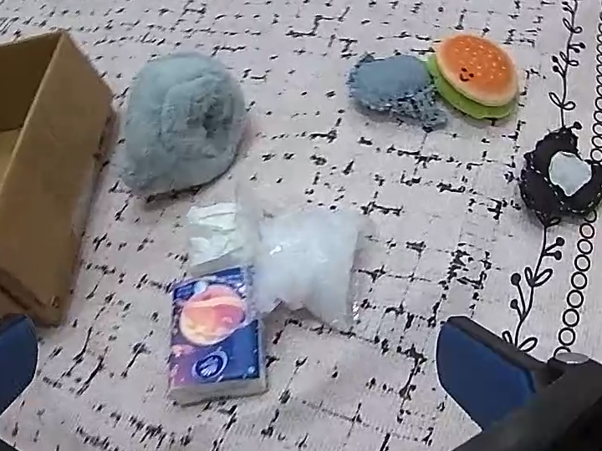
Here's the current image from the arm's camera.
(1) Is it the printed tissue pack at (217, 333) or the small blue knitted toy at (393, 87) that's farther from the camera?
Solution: The small blue knitted toy.
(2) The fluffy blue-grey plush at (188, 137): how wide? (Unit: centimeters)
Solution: 8.5 cm.
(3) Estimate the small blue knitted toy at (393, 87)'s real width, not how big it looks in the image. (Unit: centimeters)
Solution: 6.2 cm.
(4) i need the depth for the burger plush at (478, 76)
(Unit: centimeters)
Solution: 37.2 cm.
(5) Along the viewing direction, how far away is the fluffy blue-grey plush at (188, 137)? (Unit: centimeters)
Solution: 39.9 cm.
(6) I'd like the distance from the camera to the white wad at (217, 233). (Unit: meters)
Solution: 0.363 m.
